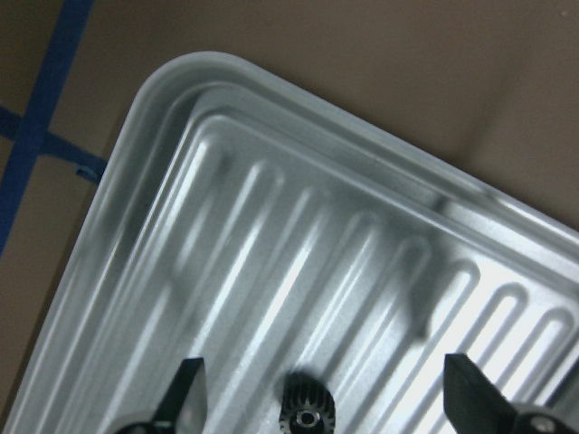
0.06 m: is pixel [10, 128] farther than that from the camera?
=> yes
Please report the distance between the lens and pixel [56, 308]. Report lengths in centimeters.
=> 16.6 cm
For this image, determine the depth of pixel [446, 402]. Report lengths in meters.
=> 0.146 m
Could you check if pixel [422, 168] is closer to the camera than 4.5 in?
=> no
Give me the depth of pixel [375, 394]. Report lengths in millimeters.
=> 167 mm
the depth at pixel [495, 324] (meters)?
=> 0.158 m
